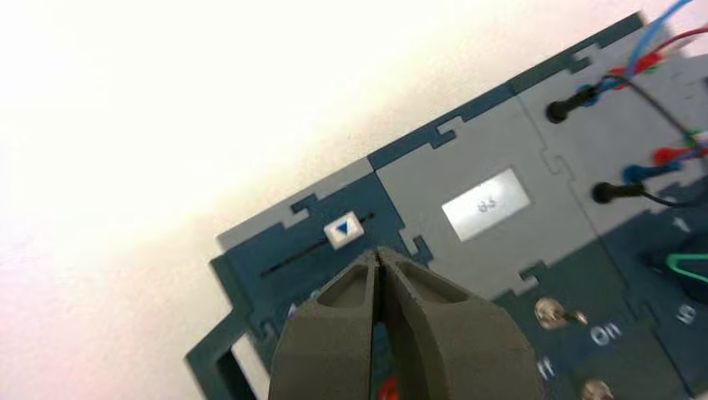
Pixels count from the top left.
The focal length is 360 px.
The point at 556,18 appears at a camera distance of 283 mm.
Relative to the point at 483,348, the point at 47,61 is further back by 199 mm.
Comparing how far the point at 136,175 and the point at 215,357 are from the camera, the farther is the point at 136,175.
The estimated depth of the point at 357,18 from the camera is 279 mm.
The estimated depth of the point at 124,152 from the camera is 267 mm.
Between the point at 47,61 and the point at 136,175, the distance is 113 mm.
